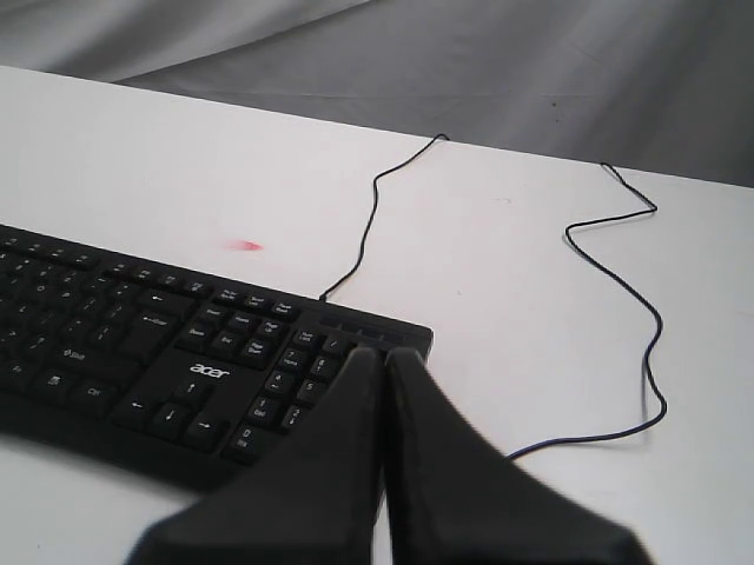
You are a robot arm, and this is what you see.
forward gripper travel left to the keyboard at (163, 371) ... 17.7cm.
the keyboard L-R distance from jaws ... Left by 11.6cm.
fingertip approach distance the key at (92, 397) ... 15.7cm.
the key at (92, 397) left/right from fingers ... Left by 14.5cm.
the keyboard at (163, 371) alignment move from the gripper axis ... Left by 11.6cm, down by 9.5cm.
